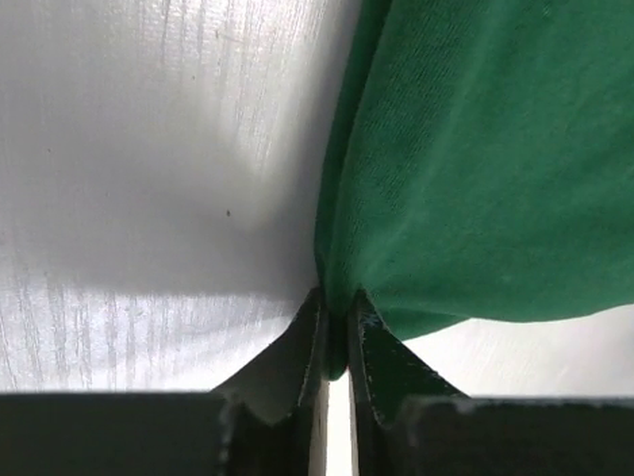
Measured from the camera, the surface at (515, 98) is 5.5 in away.
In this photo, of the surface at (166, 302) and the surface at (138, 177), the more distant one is the surface at (166, 302).
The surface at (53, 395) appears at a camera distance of 1.4 in.
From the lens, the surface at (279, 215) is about 5.0 in away.
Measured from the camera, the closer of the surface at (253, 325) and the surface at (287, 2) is the surface at (287, 2).
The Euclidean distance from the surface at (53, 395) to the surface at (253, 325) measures 4.3 in.
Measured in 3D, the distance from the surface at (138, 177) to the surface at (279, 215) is 1.4 in.
